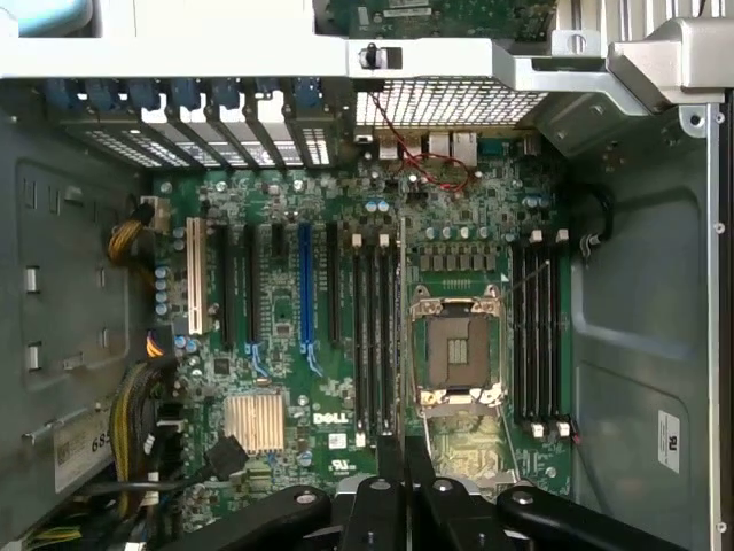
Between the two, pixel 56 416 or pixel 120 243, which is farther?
pixel 120 243

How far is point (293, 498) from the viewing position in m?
0.093

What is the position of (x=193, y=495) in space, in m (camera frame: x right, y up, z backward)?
(-0.134, -0.166, -0.346)

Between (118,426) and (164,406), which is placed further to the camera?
(164,406)

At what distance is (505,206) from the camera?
0.354m

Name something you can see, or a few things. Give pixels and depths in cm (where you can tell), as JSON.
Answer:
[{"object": "ram", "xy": [401, 333]}, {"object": "CPU socket", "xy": [460, 349], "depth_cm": 35.3}]

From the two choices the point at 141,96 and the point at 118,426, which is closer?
the point at 141,96

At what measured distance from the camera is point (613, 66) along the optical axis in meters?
0.214

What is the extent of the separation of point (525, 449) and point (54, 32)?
1.570ft

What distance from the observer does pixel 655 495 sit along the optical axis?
259 mm

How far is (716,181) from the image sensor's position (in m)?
0.204

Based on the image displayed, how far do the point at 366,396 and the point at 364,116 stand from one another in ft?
0.671

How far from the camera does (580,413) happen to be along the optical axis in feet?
1.136

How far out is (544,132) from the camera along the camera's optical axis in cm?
30.2

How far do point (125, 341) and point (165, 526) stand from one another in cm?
14.7

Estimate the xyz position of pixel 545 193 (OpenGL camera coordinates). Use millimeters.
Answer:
(141, 69, -354)

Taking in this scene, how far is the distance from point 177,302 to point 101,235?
7.8 cm

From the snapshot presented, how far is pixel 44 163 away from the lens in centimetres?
23.1
